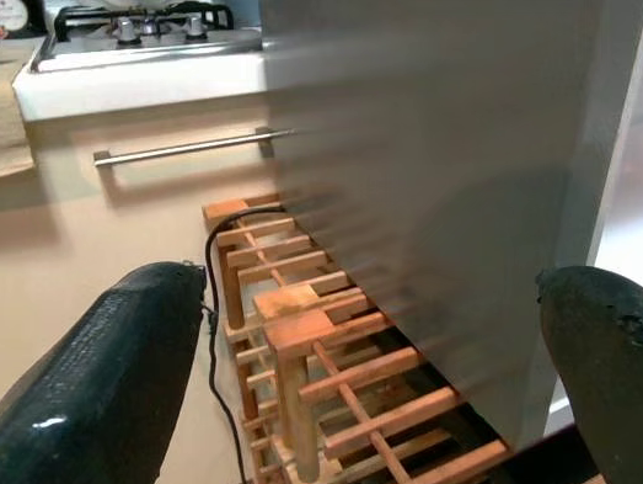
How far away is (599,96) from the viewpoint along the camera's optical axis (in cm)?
17.5

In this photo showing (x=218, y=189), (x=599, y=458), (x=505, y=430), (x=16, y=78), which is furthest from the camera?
(x=218, y=189)

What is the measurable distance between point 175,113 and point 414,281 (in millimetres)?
343

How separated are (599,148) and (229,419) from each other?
67.6 cm

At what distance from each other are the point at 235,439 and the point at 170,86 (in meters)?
0.52

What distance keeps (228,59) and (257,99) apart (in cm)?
5.2

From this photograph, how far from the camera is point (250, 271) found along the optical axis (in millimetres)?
474

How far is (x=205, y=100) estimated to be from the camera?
0.54 meters

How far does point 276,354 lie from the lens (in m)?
0.38

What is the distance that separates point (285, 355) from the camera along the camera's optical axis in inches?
14.89

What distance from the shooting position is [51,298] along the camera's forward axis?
1.894ft

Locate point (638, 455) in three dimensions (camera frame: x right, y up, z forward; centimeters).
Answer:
(4.5, -3.0, 7.0)

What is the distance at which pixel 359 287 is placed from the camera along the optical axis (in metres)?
0.42

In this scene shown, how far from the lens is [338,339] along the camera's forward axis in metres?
0.39

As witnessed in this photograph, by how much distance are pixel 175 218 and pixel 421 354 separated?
359 millimetres

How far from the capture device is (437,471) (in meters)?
0.29

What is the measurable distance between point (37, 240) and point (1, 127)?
13.5 cm

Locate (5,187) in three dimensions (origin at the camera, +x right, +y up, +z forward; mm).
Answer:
(-322, 55, 511)

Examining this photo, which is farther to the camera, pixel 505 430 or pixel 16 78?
pixel 16 78

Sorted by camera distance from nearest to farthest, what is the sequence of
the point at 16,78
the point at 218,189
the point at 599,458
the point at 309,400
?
the point at 599,458 < the point at 309,400 < the point at 16,78 < the point at 218,189

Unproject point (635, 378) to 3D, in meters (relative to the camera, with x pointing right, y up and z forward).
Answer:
(0.045, -0.019, 0.069)
